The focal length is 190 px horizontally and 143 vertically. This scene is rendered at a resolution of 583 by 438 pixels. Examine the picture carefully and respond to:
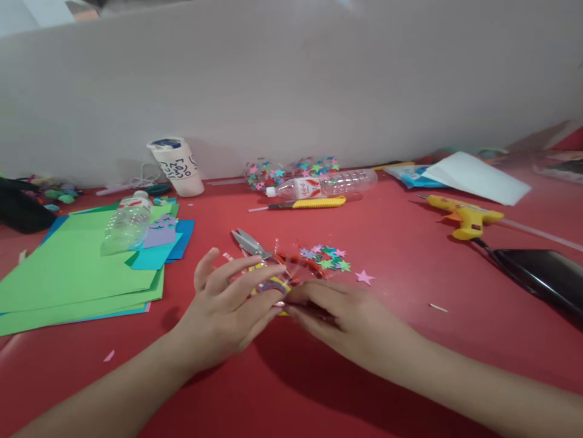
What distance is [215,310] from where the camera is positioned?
0.151 metres

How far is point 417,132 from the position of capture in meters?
1.918

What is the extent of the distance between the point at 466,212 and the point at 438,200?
47 mm

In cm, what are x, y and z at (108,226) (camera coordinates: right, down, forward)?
(-34.1, 1.7, 29.3)

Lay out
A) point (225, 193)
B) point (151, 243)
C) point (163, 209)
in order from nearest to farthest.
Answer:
point (151, 243)
point (163, 209)
point (225, 193)

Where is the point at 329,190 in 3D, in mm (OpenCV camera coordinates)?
(85, -90, 497)

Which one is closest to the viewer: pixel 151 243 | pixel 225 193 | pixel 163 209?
pixel 151 243

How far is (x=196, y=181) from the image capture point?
466mm

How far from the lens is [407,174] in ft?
1.838

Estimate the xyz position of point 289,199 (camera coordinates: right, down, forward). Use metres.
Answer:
(-0.008, -0.061, 0.479)

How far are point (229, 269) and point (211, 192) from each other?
1.349 ft

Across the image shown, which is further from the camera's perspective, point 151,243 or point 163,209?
point 163,209

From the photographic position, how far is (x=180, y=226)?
373mm

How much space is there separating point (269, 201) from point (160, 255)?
285 mm

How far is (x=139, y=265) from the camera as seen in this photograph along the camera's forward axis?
0.928 feet

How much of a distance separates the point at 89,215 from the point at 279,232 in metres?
0.488

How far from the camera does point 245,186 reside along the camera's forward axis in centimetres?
53.0

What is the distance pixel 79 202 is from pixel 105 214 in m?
0.159

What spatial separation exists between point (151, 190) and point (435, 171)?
0.711 meters

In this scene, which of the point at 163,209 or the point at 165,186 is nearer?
the point at 163,209

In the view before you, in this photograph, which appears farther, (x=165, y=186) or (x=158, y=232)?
(x=165, y=186)

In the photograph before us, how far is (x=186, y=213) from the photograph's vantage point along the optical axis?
16.33 inches

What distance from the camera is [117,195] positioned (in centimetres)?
47.2
